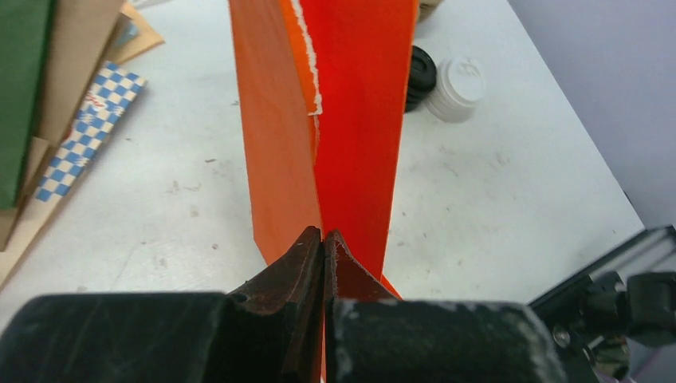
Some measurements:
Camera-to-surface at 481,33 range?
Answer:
About 68.8 centimeters from the camera.
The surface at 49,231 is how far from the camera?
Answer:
The depth is 36.0 centimeters.
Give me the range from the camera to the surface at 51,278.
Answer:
Its depth is about 34.8 centimeters.
